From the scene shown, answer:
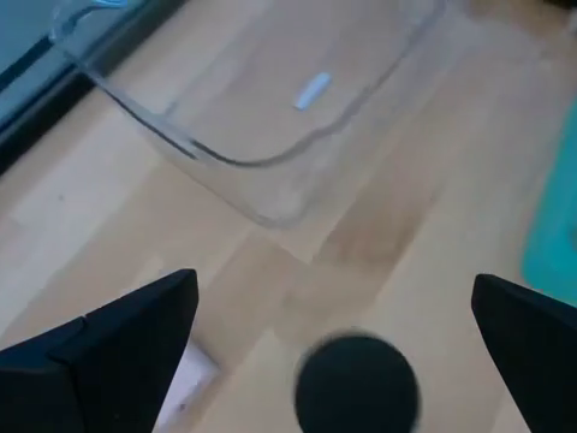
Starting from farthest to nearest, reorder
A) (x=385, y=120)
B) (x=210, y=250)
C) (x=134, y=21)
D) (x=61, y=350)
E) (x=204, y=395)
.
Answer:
(x=134, y=21) > (x=385, y=120) > (x=210, y=250) > (x=204, y=395) > (x=61, y=350)

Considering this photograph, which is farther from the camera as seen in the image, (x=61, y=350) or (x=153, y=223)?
(x=153, y=223)

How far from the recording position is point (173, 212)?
0.926 ft

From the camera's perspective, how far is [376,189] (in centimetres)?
27.6

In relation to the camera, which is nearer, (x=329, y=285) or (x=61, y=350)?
(x=61, y=350)

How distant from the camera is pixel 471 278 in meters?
0.247

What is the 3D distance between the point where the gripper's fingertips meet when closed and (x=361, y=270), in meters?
0.151

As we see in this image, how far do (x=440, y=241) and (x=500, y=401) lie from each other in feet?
0.329

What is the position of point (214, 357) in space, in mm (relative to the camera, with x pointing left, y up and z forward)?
(46, -88, 242)

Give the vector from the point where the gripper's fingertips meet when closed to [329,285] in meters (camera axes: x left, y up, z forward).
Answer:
(-0.015, -0.025, 0.144)

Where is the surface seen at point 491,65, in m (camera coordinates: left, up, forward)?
(-0.164, 0.122, 0.309)

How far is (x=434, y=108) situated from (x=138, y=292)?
0.275 meters

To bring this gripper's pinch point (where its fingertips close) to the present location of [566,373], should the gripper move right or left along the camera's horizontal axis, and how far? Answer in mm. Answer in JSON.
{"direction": "right", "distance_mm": 40}

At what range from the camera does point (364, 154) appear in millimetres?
288

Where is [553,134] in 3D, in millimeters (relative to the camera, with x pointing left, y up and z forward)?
(-196, 61, 282)

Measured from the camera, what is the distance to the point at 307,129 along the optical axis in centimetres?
30.0

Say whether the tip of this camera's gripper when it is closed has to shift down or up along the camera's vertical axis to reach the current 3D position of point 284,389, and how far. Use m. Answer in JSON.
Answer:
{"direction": "down", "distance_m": 0.083}

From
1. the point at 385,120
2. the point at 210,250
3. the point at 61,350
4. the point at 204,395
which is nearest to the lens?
the point at 61,350

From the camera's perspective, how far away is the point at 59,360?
0.059 metres

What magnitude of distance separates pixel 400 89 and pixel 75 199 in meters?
0.264

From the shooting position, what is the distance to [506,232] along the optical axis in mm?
256

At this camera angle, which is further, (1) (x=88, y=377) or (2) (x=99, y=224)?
(2) (x=99, y=224)

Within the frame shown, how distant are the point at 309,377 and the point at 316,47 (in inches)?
10.91

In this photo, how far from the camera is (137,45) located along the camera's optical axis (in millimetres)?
347

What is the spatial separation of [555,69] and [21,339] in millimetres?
439

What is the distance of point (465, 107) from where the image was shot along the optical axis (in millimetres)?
296

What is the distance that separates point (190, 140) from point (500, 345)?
0.868ft
